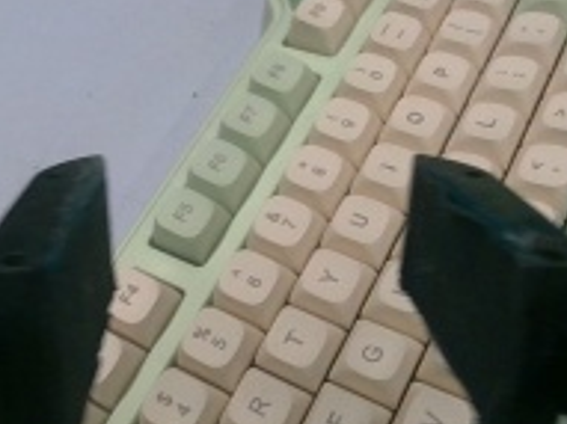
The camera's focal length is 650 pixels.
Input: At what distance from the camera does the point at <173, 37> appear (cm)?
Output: about 29.1 centimetres
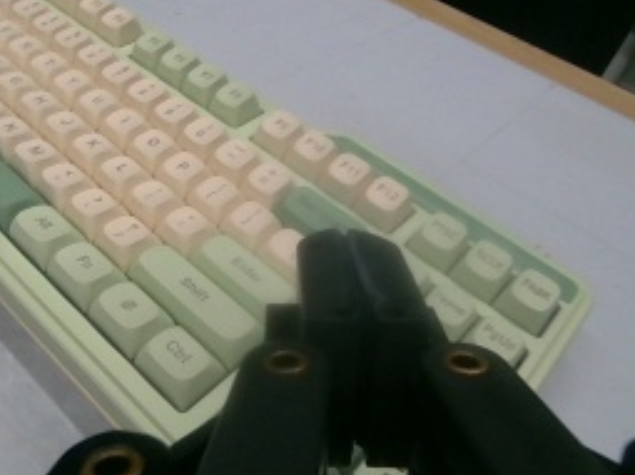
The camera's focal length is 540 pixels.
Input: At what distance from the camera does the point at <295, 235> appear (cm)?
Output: about 19.7 centimetres
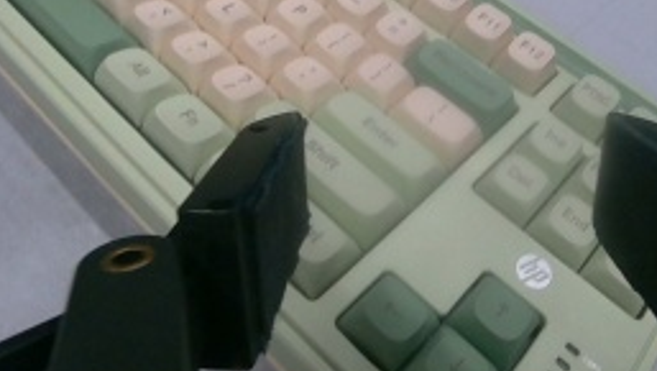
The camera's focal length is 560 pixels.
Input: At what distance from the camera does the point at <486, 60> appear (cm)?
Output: about 18.7 centimetres
